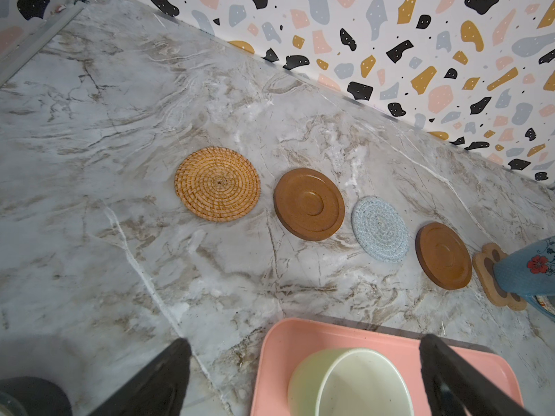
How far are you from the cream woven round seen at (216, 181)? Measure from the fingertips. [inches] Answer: 10.4 inches.
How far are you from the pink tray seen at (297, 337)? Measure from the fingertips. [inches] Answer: 7.6 inches.
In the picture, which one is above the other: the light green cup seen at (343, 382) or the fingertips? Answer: The fingertips.
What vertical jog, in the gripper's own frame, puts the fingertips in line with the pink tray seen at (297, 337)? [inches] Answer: 5.8 inches down.
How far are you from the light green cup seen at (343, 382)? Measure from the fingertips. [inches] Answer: 7.4 inches.
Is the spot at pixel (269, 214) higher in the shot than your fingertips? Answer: Yes.
